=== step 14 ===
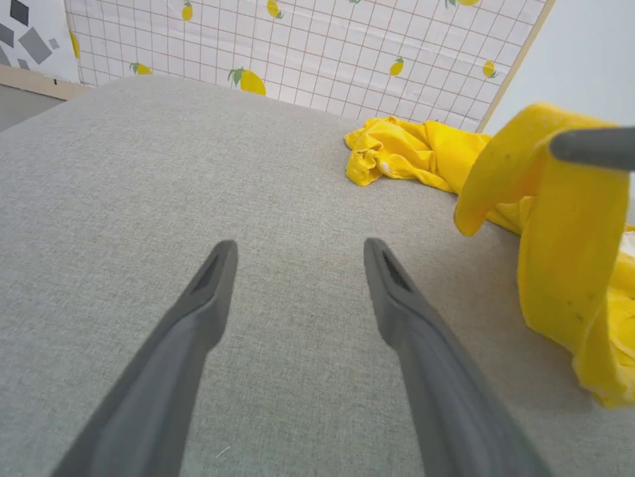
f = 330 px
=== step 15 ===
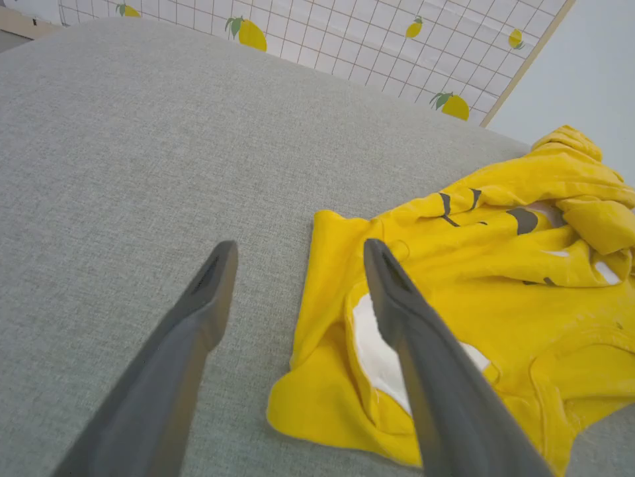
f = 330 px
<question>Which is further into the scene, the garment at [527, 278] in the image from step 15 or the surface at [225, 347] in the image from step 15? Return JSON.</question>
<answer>{"value": "garment at [527, 278] in the image from step 15"}</answer>
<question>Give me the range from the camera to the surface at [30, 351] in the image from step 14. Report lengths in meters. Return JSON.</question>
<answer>{"value_m": 0.150}</answer>
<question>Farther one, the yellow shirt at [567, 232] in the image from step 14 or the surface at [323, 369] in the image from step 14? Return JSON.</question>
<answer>{"value": "surface at [323, 369] in the image from step 14"}</answer>
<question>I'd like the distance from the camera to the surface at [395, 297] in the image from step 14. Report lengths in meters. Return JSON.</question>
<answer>{"value_m": 0.081}</answer>
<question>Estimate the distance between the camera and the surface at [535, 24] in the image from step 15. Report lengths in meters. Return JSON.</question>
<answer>{"value_m": 0.736}</answer>
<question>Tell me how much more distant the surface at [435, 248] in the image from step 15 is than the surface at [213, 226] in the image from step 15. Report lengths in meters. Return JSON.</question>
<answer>{"value_m": 0.030}</answer>
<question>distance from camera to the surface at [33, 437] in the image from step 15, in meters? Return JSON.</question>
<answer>{"value_m": 0.109}</answer>
